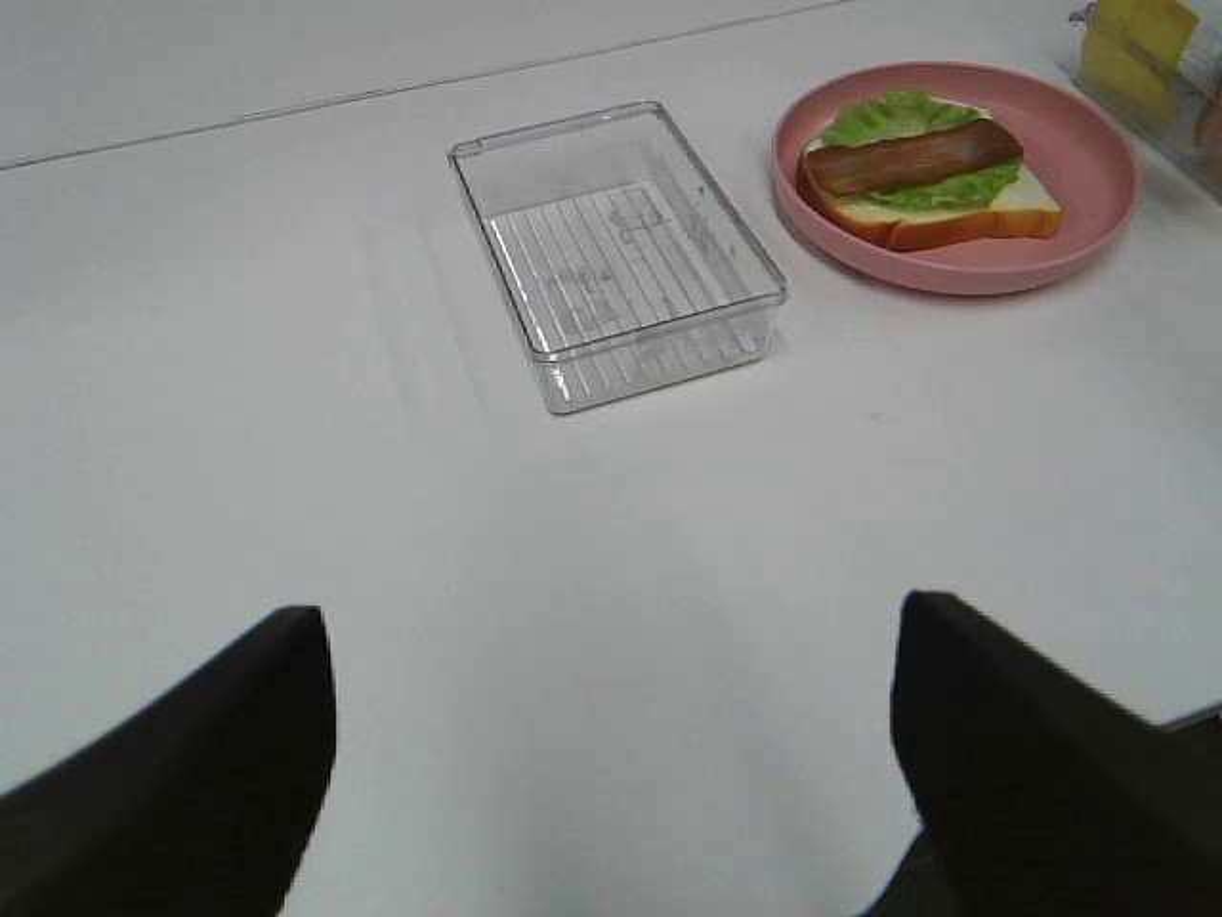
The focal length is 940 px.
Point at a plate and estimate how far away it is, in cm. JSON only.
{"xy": [1075, 148], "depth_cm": 58.5}
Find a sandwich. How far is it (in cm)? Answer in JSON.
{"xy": [909, 170], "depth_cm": 55.0}
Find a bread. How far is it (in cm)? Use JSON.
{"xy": [1024, 211], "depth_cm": 53.6}
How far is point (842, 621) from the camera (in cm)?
39.4
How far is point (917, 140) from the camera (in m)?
0.569
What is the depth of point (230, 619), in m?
0.405
